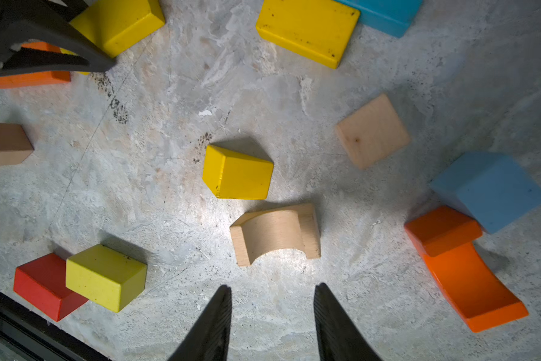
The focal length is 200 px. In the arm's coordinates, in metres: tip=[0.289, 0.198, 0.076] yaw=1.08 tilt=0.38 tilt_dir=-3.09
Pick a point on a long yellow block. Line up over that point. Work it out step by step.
Long yellow block: at (105, 276)
Where the gripper would land: (284, 238)
Offset right in the image ≈ -0.153 m
Offset up in the image ≈ -0.039 m
Image right, in the arm's axes = (cos(yaw), sin(yaw)) = (cos(1.08), sin(1.08)) = (0.471, 0.882)
Image up, in the arm's axes = (-sin(yaw), cos(yaw)) = (-0.882, 0.471)
Move = offset right × image right + offset up × image up = -0.153 × (0.471, 0.882) + (-0.039) × (-0.882, 0.471) = (-0.038, -0.153) m
Target = tip + move = (0.289, 0.198) + (-0.038, -0.153) = (0.251, 0.045) m
Distance to move = √((-0.038)² + (-0.153)²) = 0.158 m
Lined up before the move (within 0.02 m)? 0.158 ≥ 0.02, so no
